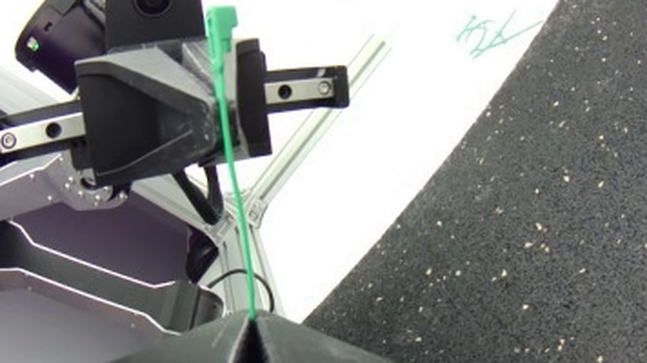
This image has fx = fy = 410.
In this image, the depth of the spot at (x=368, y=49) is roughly 30.0 inches.
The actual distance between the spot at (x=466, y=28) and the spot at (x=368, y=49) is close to 9.0 inches.
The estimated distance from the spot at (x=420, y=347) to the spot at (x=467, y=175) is 7.3 inches.
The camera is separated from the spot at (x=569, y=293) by 10.5 inches.
